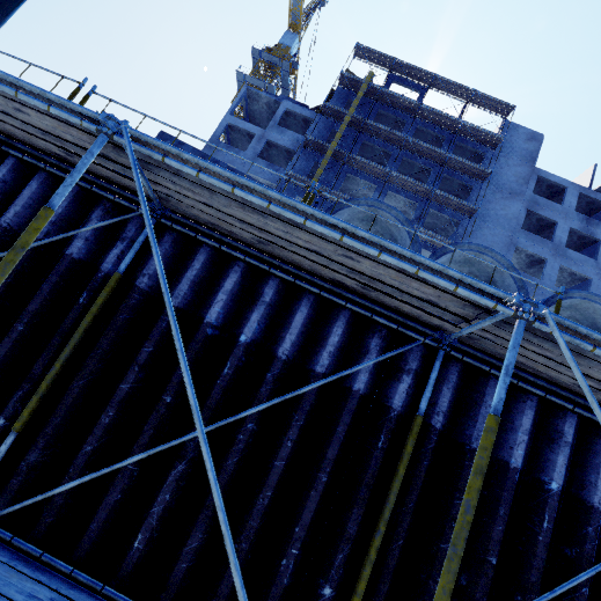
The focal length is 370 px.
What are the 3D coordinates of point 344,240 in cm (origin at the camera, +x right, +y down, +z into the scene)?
(37, -52, 322)

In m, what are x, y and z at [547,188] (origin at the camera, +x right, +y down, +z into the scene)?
(23.77, -10.88, 36.61)

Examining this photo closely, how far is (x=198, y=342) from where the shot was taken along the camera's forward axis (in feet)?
14.7

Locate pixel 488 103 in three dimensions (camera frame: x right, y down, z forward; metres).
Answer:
(17.79, -18.78, 36.03)

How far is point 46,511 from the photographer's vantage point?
3.83 m

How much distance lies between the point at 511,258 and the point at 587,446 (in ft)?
104

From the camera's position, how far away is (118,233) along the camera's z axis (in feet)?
16.2

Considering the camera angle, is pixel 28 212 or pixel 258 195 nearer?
pixel 258 195

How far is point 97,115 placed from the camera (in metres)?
3.38

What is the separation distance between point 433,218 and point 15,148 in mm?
34440

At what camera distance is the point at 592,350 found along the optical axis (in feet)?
10.1

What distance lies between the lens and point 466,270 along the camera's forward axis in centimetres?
635

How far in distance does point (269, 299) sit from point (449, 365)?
240cm

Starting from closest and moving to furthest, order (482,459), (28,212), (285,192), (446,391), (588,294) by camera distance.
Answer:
(482,459) < (446,391) < (28,212) < (588,294) < (285,192)

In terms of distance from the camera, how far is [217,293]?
470 centimetres

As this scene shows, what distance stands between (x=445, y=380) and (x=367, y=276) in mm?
1696

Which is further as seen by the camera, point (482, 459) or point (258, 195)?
point (258, 195)

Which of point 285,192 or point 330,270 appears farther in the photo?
point 285,192

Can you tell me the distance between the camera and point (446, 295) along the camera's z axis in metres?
3.72

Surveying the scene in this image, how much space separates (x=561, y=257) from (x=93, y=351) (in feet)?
125

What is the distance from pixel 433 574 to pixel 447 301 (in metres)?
2.92

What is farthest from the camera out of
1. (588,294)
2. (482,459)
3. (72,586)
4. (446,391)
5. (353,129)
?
(353,129)

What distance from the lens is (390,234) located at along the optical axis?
6219mm
